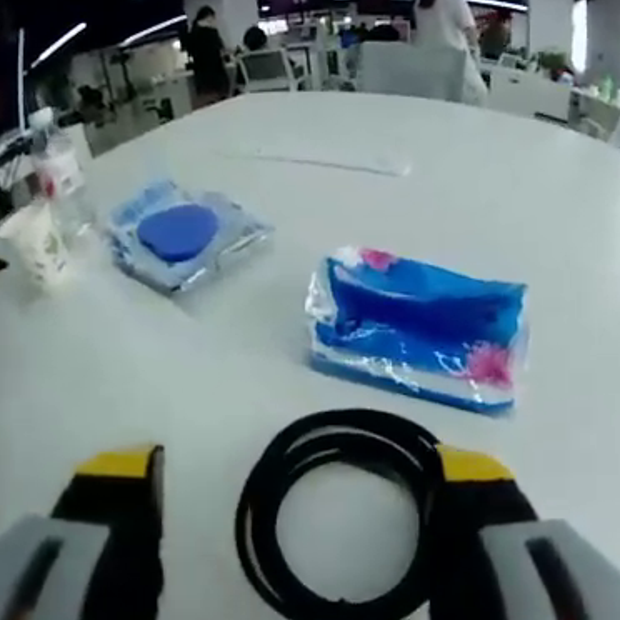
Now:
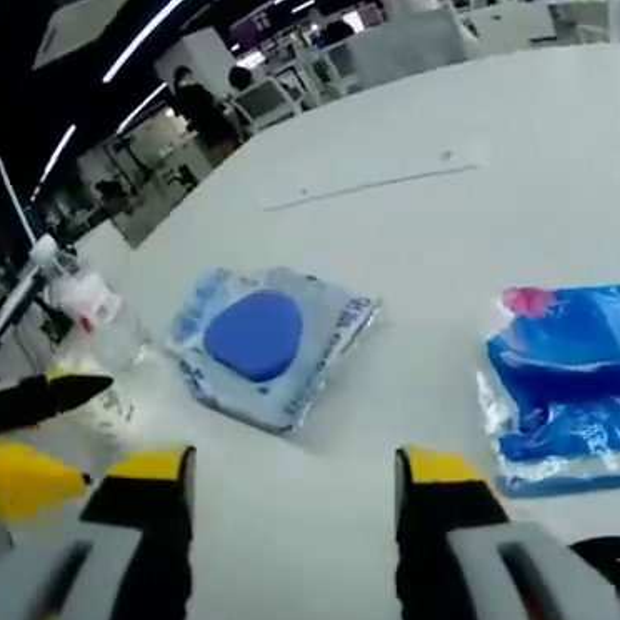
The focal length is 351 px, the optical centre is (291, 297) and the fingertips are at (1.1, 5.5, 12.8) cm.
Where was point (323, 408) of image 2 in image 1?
[209, 287]
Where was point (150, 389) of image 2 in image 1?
[81, 255]
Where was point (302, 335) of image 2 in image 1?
[212, 240]
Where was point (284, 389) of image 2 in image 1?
[184, 268]
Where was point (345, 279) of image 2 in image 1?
[261, 213]
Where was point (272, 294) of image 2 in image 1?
[202, 208]
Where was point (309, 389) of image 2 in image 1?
[202, 266]
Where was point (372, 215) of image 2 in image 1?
[303, 181]
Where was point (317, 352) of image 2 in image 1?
[217, 249]
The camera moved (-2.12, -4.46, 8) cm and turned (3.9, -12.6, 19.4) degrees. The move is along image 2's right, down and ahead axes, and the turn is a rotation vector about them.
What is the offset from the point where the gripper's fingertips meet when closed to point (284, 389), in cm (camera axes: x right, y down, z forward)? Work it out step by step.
Match in image 1: (184, 268)
Lens distortion: small
With the camera's turn undone = (184, 268) rotated by (-3.9, 12.6, -19.4) degrees = (264, 315)
Shift in y = 315 − 389 = -74 px
Pixels from centre = 315 − 297 = 18 px
Depth = (focal length × move down − pixels from centre × move ahead) / shift = (351 × (-4.46) − 18 × 8) / (-74) = (-1565.46 − 144) / (-74) = -1709.46 / (-74) = 23.1 cm
Right of the camera ≈ -0.5 cm
Down from the camera ≈ 6.2 cm
From the fingertips = (right, down, depth) − fingertips = (-0.5, 6.2, 23.1) − (1.1, 5.5, 12.8) = (-1.6, 0.7, 10.3) cm
Between the fingers? no
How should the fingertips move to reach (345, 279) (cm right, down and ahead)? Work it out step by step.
Match in image 1: (261, 213)
Lens distortion: small
With the camera's turn undone = (261, 213) rotated by (-3.9, 12.6, -19.4) degrees = (315, 239)
Shift in y = 239 − 279 = -40 px
Pixels from centre = 239 − 297 = -58 px
Depth = (focal length × move down − pixels from centre × move ahead) / shift = (351 × (-4.46) − (-58) × 8) / (-40) = (-1565.46 − (-464)) / (-40) = -1101.46 / (-40) = 27.5 cm
Right of the camera = (x − centre x) × depth / focal length = (345 − 291) × 27.5 / 351 = 4.2 cm
Down from the camera = (y − centre y) × depth / focal length = (279 − 297) × 27.5 / 351 = -1.4 cm
From the fingertips = (right, down, depth) − fingertips = (4.2, -1.4, 27.5) − (1.1, 5.5, 12.8) = (3.1, -6.9, 14.7) cm
Between the fingers? no
